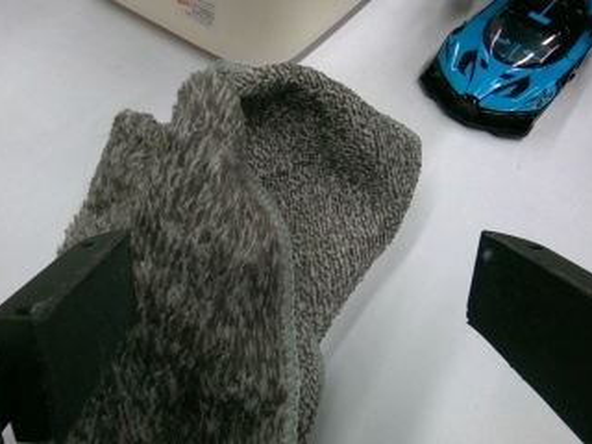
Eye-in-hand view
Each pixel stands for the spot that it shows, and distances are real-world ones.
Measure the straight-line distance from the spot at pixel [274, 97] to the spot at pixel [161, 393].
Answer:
0.120 meters or so.
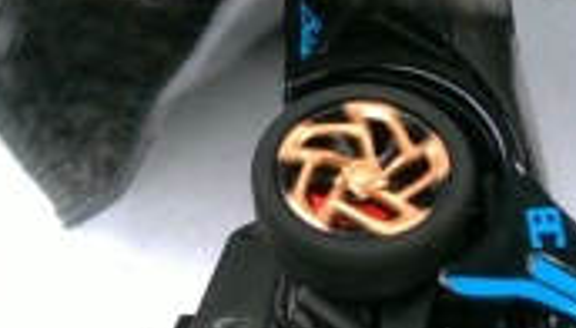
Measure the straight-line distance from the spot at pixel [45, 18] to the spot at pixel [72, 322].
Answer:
0.056 meters or so.
